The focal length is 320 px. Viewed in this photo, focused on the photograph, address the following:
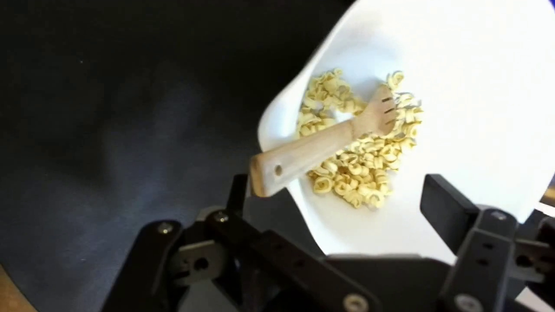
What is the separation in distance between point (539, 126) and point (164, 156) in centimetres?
39.2

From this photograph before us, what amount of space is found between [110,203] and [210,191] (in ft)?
0.34

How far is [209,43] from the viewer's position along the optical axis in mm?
329

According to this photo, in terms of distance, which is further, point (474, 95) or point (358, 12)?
point (474, 95)

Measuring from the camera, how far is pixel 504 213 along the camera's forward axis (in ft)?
0.38

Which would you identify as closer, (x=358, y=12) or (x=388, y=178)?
(x=358, y=12)

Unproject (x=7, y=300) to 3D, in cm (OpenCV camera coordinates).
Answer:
(-26.9, 14.2, 31.5)

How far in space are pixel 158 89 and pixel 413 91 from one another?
1.007ft

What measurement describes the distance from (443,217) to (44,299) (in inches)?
15.10

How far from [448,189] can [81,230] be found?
1.110ft

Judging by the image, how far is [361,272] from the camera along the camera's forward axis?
91 millimetres

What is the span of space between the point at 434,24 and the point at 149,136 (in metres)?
0.33

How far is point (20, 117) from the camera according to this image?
11.22 inches

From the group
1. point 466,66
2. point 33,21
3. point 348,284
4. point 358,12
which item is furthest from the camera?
point 466,66

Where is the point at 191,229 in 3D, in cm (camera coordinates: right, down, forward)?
(-3.2, 2.7, 11.7)

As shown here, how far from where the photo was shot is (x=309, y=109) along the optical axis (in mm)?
353

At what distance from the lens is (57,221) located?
1.035 feet

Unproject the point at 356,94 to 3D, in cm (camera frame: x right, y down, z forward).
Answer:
(9.3, -7.6, 38.7)

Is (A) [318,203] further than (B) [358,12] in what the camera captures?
Yes

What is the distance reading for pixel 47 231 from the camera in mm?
314

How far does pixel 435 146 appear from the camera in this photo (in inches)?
15.79

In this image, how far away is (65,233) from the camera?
321 millimetres

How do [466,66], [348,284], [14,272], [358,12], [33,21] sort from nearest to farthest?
1. [348,284]
2. [358,12]
3. [33,21]
4. [14,272]
5. [466,66]
